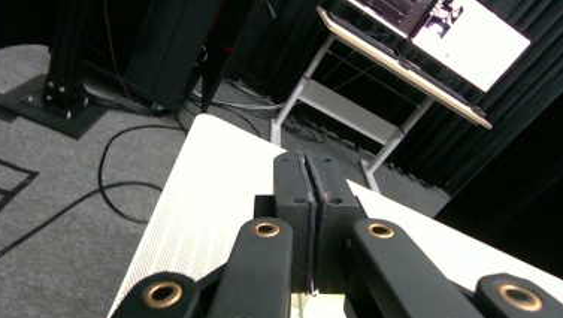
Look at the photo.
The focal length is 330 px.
Of pixel column 129, row 235 and the lit screen near column 472, row 44, which sits deeper in the scene?
=> I'd go with the lit screen near column 472, row 44.
Report the point-to-point distance between the lit screen near column 472, row 44 and the dark stand near column 75, row 88.
=> Just about 2.02 m.
I'd like the distance from the camera to the dark stand near column 75, row 88.
=> 1.23 m or so.
